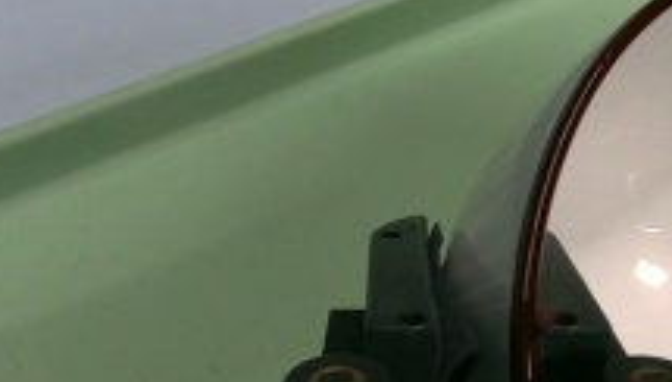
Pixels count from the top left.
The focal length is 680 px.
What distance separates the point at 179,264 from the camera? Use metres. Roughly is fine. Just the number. 0.13
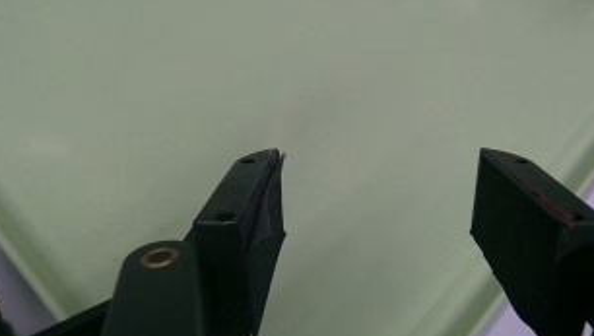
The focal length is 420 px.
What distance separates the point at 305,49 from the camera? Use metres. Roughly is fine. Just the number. 0.20
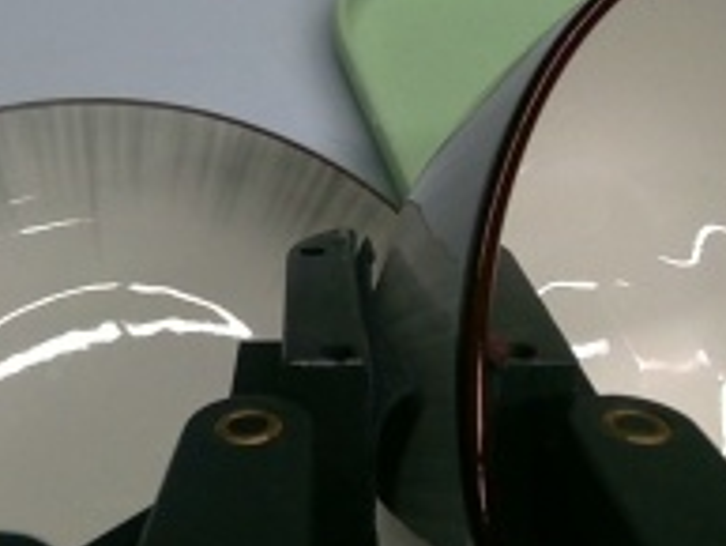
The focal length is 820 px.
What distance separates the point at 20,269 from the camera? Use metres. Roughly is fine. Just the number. 0.19
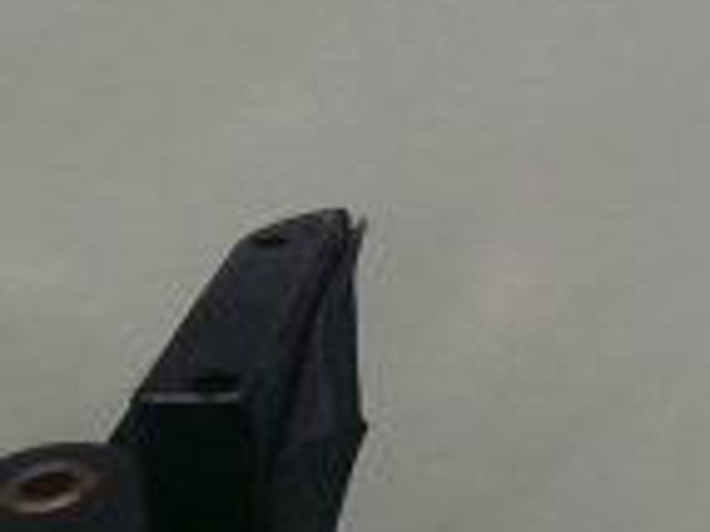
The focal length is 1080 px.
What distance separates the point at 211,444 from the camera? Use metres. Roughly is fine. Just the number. 0.07
